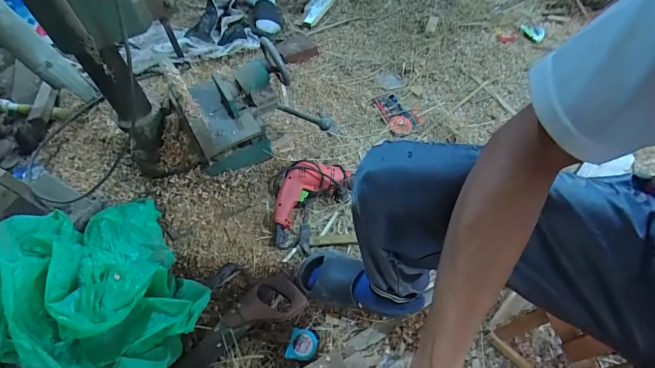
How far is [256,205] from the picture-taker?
84.4cm

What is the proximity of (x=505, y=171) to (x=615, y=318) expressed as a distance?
23.5 centimetres

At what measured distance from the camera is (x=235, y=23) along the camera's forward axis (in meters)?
1.266

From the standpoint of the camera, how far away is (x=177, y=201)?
0.830m

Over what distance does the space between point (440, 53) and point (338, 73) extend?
369 mm

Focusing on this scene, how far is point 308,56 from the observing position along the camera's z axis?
1.241m

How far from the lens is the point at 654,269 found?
0.366 metres

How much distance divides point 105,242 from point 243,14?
1.008 metres

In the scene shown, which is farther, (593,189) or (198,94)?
(198,94)

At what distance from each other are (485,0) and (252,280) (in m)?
1.344

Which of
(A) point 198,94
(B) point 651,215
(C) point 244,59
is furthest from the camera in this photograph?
(C) point 244,59

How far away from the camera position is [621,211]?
1.256 feet

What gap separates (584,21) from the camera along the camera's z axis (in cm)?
125.9

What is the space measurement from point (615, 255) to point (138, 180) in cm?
91.0

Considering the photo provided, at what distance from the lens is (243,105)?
82.3 centimetres

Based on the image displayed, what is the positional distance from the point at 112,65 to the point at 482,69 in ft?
3.495

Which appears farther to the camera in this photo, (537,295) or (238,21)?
(238,21)

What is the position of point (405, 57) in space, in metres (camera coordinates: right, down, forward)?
(0.268, -0.438, 1.214)

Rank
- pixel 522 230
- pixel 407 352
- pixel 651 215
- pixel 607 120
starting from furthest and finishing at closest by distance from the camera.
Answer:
pixel 407 352, pixel 651 215, pixel 522 230, pixel 607 120

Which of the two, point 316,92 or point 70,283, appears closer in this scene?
point 70,283

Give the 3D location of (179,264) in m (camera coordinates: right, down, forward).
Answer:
(-0.332, 0.181, 0.791)

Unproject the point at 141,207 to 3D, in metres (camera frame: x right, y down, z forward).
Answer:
(-0.374, 0.047, 0.707)

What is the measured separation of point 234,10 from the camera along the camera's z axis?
51.86 inches
